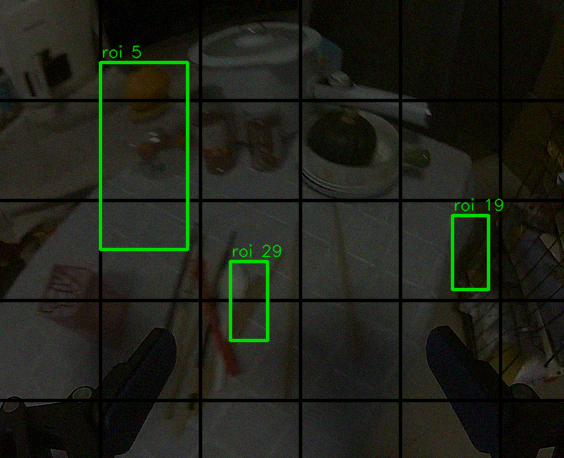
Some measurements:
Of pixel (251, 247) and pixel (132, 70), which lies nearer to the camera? pixel (251, 247)
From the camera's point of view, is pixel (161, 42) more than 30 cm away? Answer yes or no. Yes
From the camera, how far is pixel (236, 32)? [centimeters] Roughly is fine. 50
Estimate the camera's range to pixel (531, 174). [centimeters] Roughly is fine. 74
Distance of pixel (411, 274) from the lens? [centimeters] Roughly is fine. 37
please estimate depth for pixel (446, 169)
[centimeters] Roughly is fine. 47
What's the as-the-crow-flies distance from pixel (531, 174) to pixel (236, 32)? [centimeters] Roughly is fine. 97
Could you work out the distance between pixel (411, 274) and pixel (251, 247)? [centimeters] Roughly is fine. 22
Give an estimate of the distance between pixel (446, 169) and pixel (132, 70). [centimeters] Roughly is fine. 70
